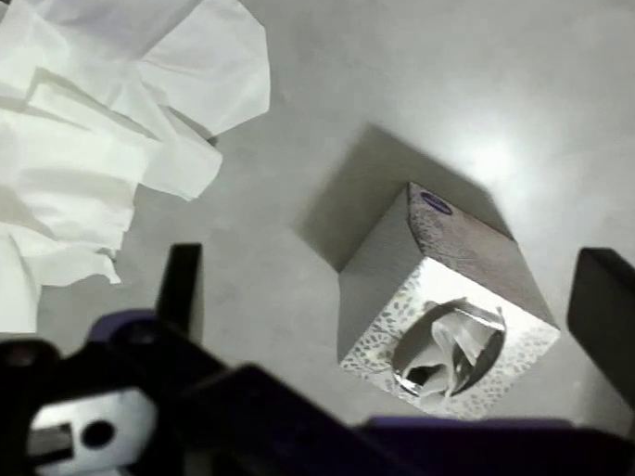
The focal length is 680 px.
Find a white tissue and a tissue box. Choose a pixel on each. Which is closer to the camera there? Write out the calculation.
White tissue: pixel (73, 81), depth ≈ 53.5 cm
Tissue box: pixel (432, 260), depth ≈ 45.4 cm
Depths: 45.4 < 53.5
Closer: tissue box
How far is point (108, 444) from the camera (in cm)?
11.5
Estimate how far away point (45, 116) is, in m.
0.543
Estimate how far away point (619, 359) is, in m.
0.139
